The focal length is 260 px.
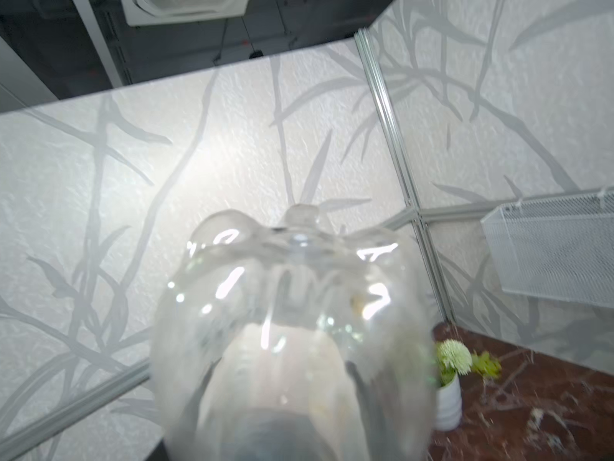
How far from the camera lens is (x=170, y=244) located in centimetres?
58.3

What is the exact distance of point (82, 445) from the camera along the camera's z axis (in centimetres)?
49.3

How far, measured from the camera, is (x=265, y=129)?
27.42 inches

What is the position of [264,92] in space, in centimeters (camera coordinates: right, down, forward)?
(-12.0, -35.2, 69.5)

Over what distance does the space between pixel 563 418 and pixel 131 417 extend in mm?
899

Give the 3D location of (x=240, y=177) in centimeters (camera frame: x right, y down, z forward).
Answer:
(-17.8, -12.9, 66.3)

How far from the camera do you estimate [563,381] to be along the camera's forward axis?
2.082 feet

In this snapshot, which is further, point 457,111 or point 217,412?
point 457,111

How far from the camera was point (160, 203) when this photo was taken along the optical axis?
57.4 cm

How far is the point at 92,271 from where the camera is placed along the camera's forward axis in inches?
20.04

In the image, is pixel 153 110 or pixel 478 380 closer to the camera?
pixel 153 110

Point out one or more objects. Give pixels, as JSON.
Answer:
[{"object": "clear bottle", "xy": [289, 319]}]

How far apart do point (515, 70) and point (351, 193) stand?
438mm

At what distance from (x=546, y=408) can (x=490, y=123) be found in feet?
1.958

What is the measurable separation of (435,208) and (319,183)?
385mm

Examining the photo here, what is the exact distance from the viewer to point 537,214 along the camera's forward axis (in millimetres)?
626

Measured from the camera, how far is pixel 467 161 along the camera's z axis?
2.438ft

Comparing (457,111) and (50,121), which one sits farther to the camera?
(457,111)
